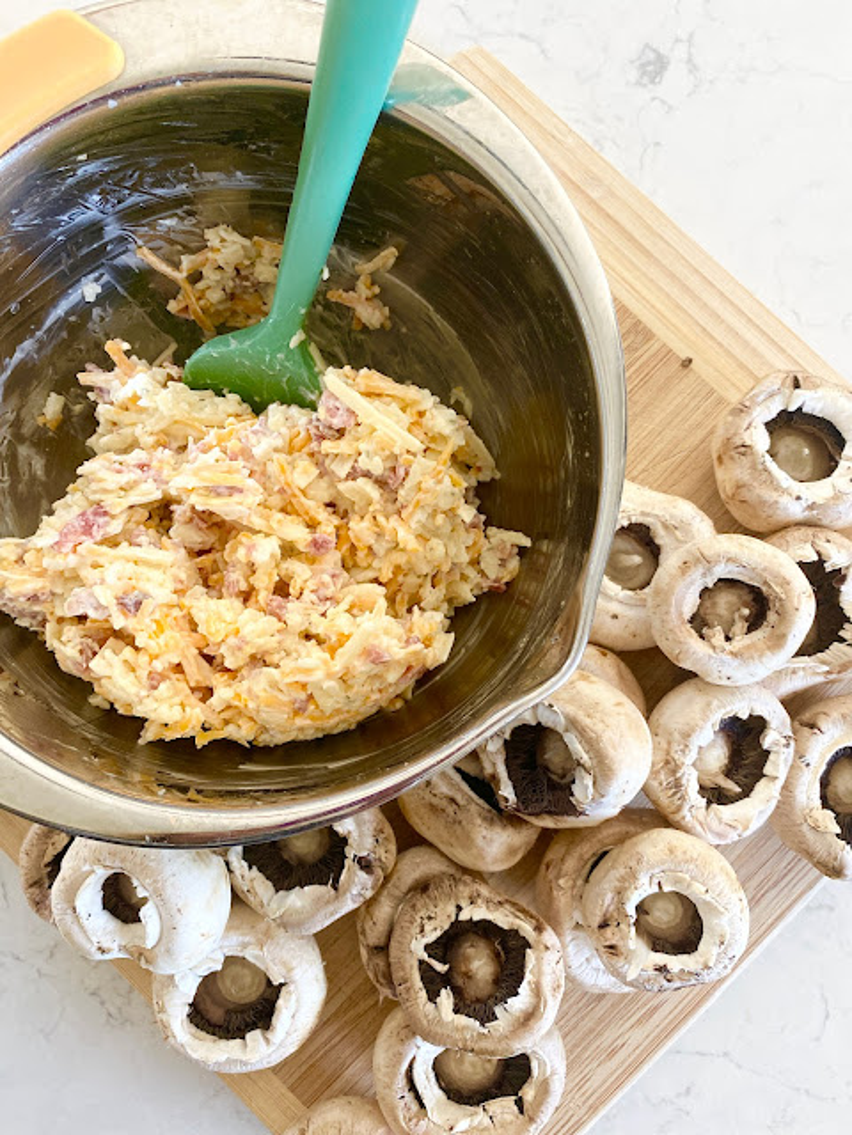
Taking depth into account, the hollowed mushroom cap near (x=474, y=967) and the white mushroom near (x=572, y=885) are 3.6cm apart.
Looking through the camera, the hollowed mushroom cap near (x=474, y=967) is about 44.0cm away.
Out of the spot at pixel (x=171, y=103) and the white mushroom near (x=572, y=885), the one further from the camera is the white mushroom near (x=572, y=885).
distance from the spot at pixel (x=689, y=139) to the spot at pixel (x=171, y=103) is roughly 21.5cm
